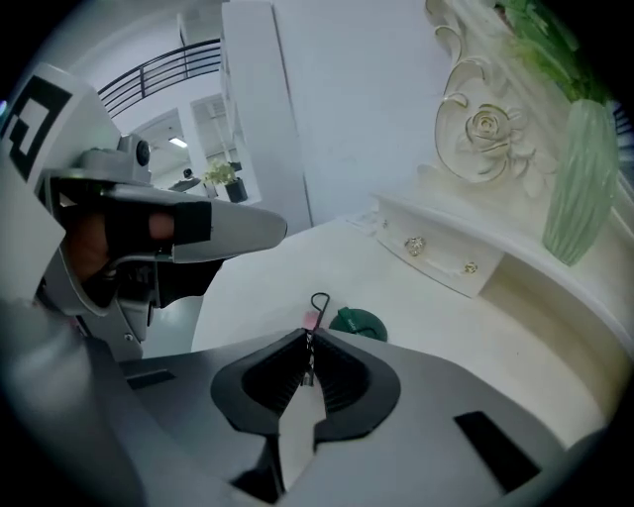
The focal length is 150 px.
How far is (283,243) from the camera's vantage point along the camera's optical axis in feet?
0.992

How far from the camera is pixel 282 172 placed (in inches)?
26.59

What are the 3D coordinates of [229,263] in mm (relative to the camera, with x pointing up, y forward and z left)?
(-16, 277, 171)

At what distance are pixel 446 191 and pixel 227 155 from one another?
3.987 metres

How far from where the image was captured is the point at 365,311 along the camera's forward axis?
5.57 inches

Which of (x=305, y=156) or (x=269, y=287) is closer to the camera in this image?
(x=269, y=287)

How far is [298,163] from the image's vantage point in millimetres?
681

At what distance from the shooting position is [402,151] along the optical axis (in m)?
0.262

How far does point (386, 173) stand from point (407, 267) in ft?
0.874

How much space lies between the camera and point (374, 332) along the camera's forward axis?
120mm

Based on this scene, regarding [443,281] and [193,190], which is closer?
[443,281]

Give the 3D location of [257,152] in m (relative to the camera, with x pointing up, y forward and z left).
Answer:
(0.470, 0.582, 0.264)

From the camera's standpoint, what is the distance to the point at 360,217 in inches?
13.13

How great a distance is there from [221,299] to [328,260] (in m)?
0.175

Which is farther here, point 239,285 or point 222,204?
point 239,285

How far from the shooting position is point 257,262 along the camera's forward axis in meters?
0.262

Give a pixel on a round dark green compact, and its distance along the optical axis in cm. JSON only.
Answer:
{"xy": [356, 322], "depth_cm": 12.9}
